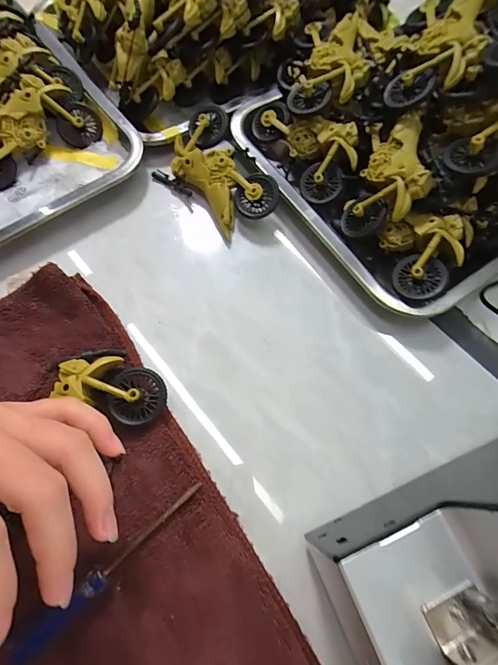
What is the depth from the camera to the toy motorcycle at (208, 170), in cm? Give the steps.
Edge pixels: (177, 136), (260, 219)
Real size parallel to the image plane ≈ 10.3 cm
Apparent size = sqrt((260 - 177)^2 + (219 - 136)^2) = 117 px
Focal length ≈ 360 px
Distance from the camera = focal length * real size / apparent size = 360 * 10.3 / 117 = 31.7 cm
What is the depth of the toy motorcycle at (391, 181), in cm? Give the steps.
Edge pixels: (418, 112), (359, 238)
Real size parallel to the image plane ≈ 11.0 cm
Apparent size = sqrt((418 - 359)^2 + (238 - 112)^2) = 139 px
Distance from the camera = focal length * real size / apparent size = 360 * 11.0 / 139 = 28.5 cm
